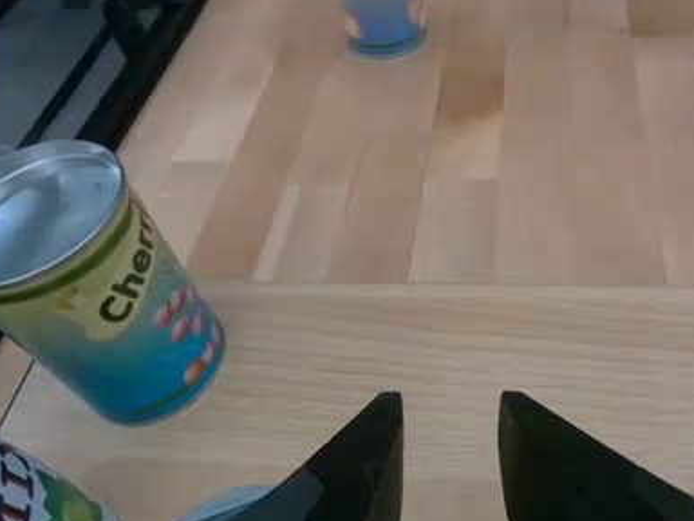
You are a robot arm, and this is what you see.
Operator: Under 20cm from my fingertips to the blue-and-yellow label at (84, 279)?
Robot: Yes
